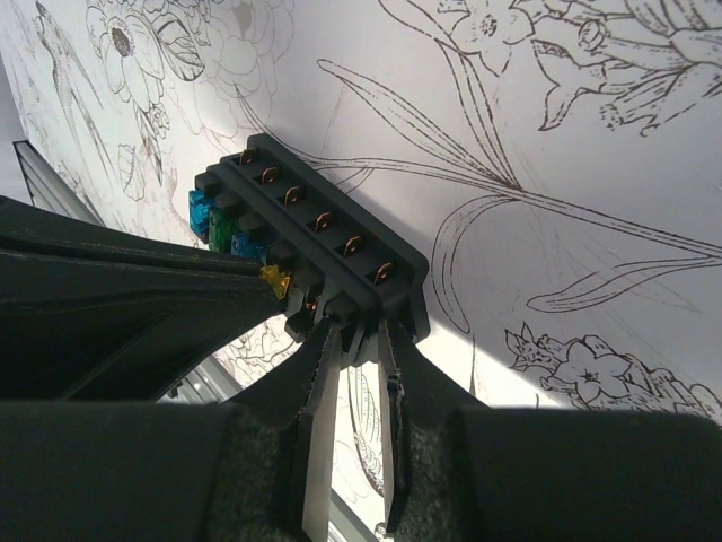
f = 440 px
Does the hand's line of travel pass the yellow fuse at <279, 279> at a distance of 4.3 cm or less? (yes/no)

yes

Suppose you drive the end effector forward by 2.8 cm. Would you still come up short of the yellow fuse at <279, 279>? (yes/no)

no

